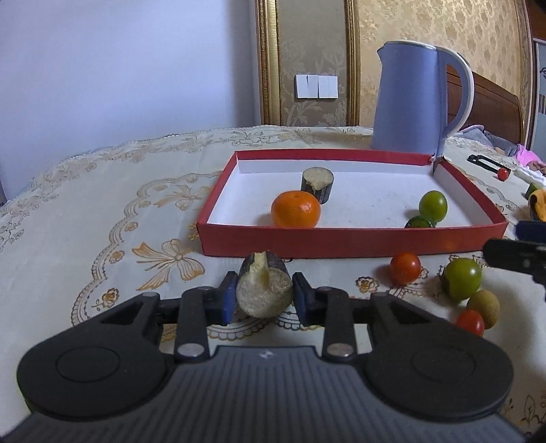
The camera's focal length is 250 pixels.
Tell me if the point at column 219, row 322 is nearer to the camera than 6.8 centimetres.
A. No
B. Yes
A
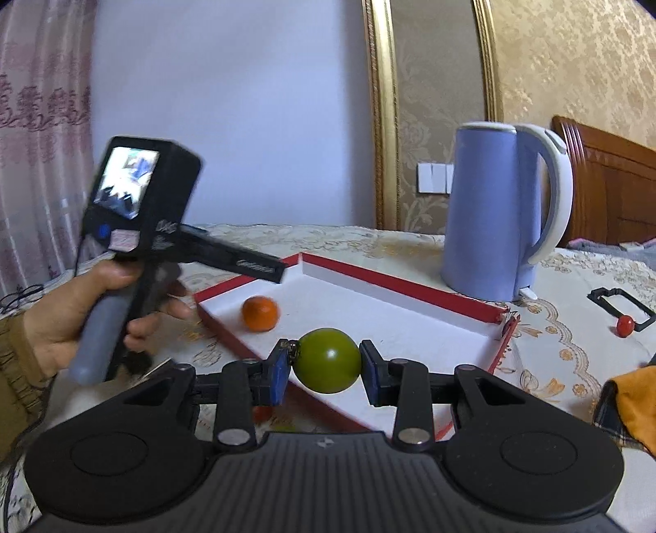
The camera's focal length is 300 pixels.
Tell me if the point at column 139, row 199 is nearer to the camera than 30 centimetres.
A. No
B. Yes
B
